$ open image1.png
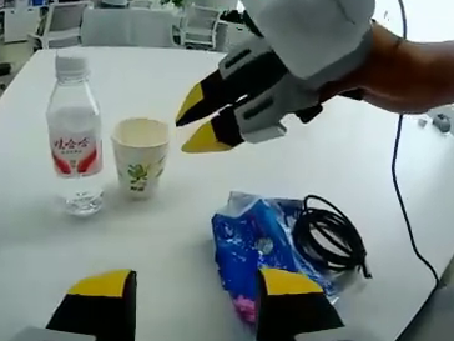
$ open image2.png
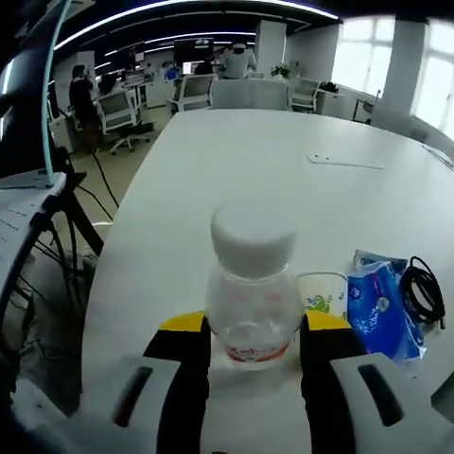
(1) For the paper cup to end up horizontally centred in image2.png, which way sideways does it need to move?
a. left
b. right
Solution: a
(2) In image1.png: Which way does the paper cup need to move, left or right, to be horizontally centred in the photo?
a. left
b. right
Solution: b
